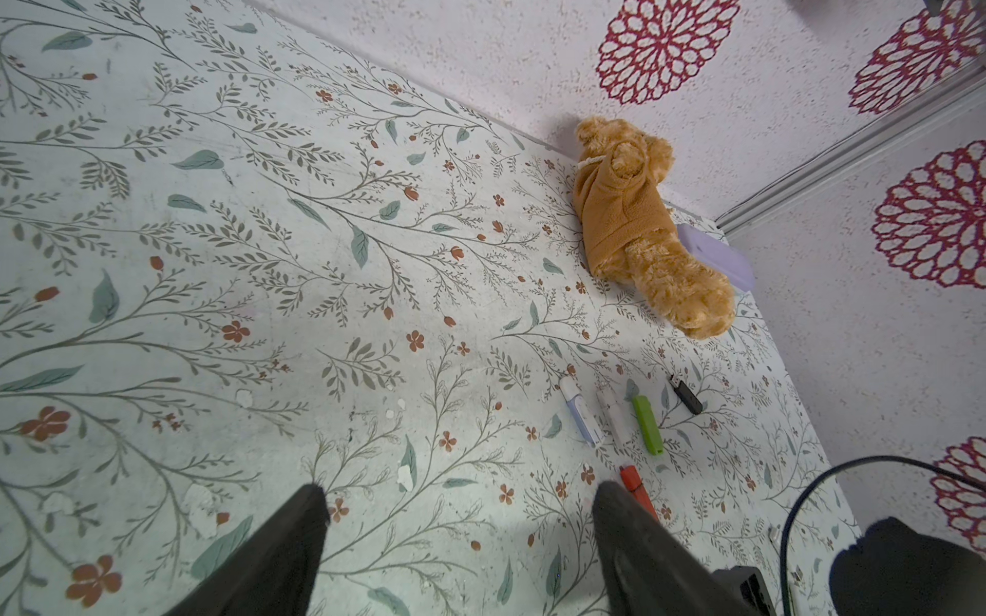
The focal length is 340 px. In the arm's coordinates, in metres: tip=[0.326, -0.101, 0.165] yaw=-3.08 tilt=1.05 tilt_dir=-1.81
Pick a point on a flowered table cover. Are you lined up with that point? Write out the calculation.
Flowered table cover: at (299, 293)
Going straight down, the gripper lands at: (351, 506)
Error right in the picture ≈ -0.061 m
Error up in the picture ≈ 0.136 m
Picture right, in the arm's axes = (cos(yaw), sin(yaw)) = (cos(-3.08), sin(-3.08)) = (-0.998, -0.062)
Picture up, in the arm's axes = (-sin(yaw), cos(yaw)) = (0.062, -0.998)
Move = error right * picture right + error up * picture up = -0.061 * (-0.998, -0.062) + 0.136 * (0.062, -0.998) = (0.069, -0.132) m
New position = tip + move = (0.326, -0.101) + (0.069, -0.132) = (0.395, -0.233) m
Distance to move = sqrt(0.069^2 + (-0.132)^2) = 0.149 m
Lined up (within 0.02 m)? 0.149 >= 0.02, so no
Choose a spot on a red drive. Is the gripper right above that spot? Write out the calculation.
Red drive: at (628, 471)
Going straight down, the gripper lands at: (351, 506)
Error right in the picture ≈ 0.270 m
Error up in the picture ≈ 0.028 m
Picture right, in the arm's axes = (cos(yaw), sin(yaw)) = (cos(-3.08), sin(-3.08)) = (-0.998, -0.062)
Picture up, in the arm's axes = (-sin(yaw), cos(yaw)) = (0.062, -0.998)
Move = error right * picture right + error up * picture up = 0.270 * (-0.998, -0.062) + 0.028 * (0.062, -0.998) = (-0.268, -0.045) m
New position = tip + move = (0.326, -0.101) + (-0.268, -0.045) = (0.058, -0.146) m
Distance to move = sqrt((-0.268)^2 + (-0.045)^2) = 0.272 m
Lined up (within 0.02 m)? 0.272 >= 0.02, so no
